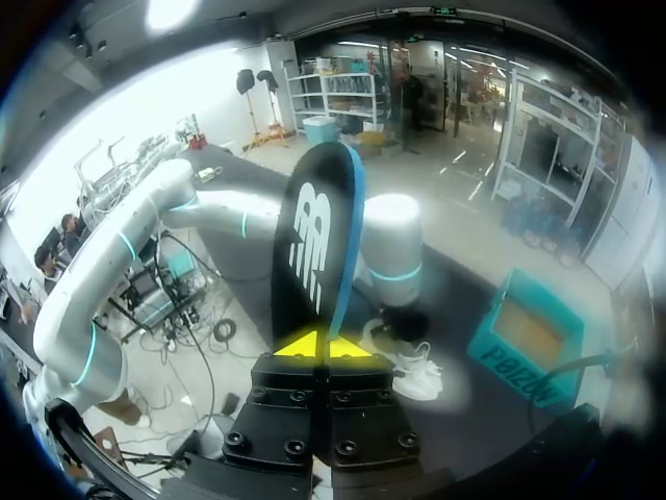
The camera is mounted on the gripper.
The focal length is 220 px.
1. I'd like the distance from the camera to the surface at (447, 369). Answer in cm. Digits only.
49.9
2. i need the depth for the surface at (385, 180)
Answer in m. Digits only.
2.749
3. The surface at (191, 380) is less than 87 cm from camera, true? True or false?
false
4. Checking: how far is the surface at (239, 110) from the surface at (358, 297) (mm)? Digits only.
4641
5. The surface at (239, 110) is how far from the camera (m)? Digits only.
3.618
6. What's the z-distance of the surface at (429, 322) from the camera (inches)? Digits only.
24.2
